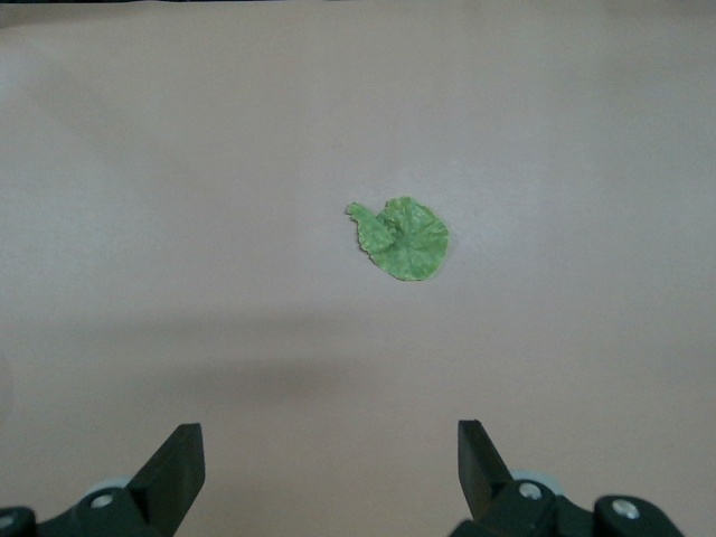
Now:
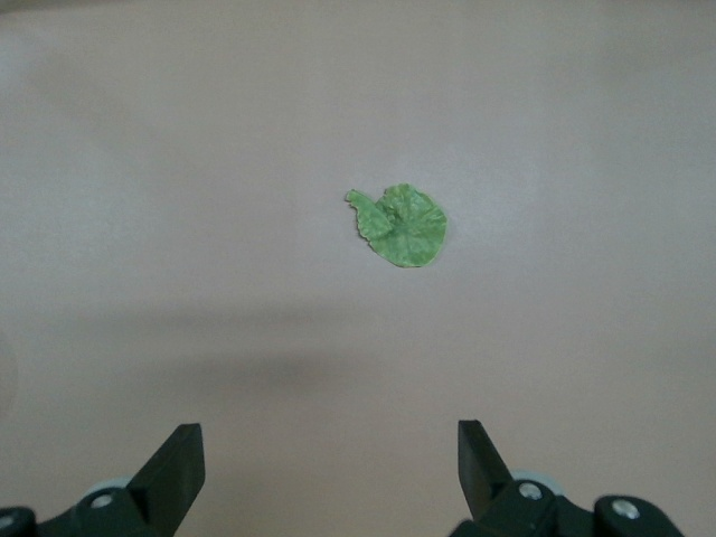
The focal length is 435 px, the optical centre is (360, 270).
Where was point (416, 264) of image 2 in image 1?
[418, 278]
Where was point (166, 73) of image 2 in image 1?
[166, 85]
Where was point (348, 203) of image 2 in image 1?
[349, 216]
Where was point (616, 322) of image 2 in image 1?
[620, 336]
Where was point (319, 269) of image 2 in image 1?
[319, 282]
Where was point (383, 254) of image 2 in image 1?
[384, 267]
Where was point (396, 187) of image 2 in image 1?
[397, 200]
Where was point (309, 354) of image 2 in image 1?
[309, 368]
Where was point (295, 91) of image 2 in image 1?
[296, 103]
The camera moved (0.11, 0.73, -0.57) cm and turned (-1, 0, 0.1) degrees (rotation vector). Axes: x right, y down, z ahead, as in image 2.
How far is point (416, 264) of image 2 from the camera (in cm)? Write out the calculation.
Match in image 1: (418, 278)
Lens distortion: small
Corrected for the turn = (418, 278) rotated by (1, 0, -0.1) degrees = (418, 270)
Parallax in y = 270 − 264 = 6 px, too small to triangulate
Depth ≈ 60.0 cm
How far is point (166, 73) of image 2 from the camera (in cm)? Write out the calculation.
Match in image 1: (166, 85)
Lens distortion: small
Corrected for the turn = (166, 85) rotated by (1, 0, -0.1) degrees = (164, 76)
Parallax in y = 76 − 73 = 3 px, too small to triangulate
Depth ≈ 59.0 cm
